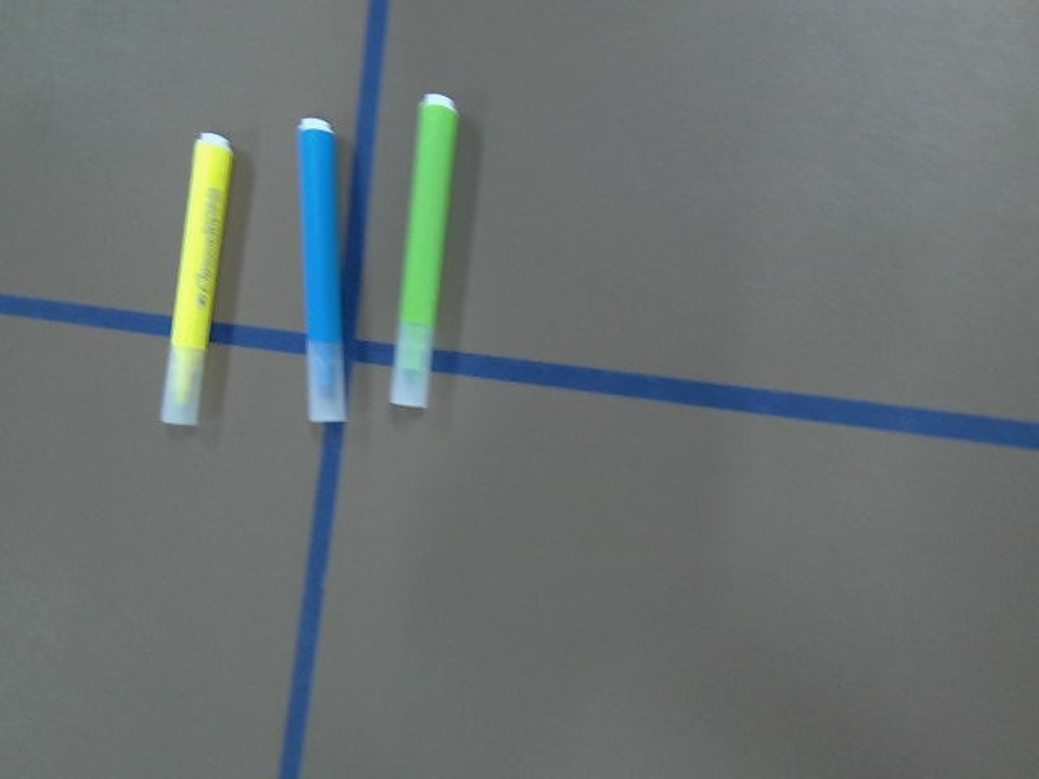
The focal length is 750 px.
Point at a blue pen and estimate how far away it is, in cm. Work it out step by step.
Pixel: (319, 171)
Opposite edges: (315, 118), (328, 421)
Size in the image = √((328 - 315)² + (421 - 118)²) = 303 px
Actual size ≈ 13.4 cm
Distance from the camera = focal length × actual size / size in the image = 750 × 13.4 / 303 = 33.2 cm
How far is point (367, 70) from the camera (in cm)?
34.0
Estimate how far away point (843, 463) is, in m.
0.29
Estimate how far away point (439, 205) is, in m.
0.32
